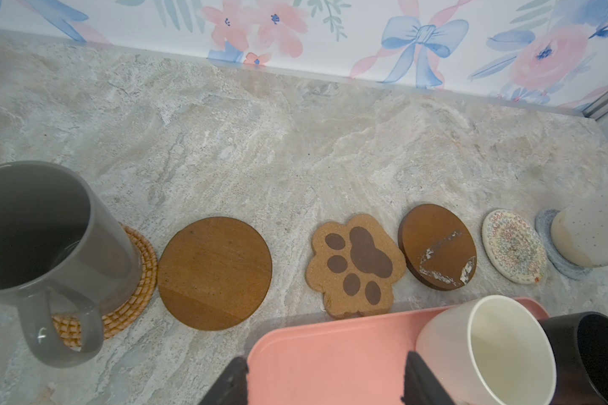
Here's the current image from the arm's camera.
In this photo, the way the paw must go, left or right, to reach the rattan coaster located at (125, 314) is left.
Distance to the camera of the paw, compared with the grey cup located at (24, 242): farther.
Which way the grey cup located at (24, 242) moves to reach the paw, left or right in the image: right.
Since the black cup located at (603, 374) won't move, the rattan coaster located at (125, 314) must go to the right in the image to meet it.
